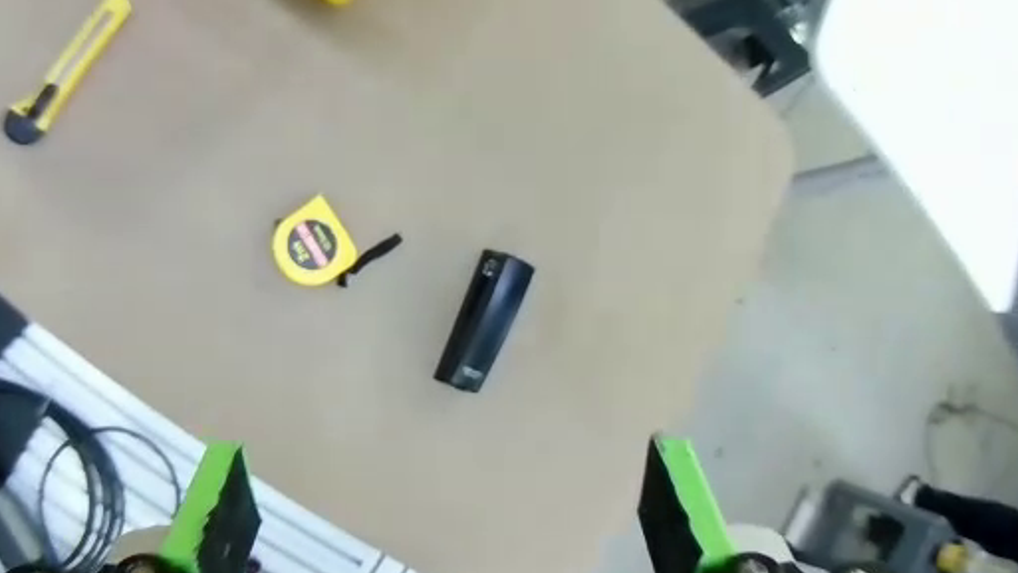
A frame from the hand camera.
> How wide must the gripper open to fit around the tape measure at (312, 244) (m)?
0.06 m
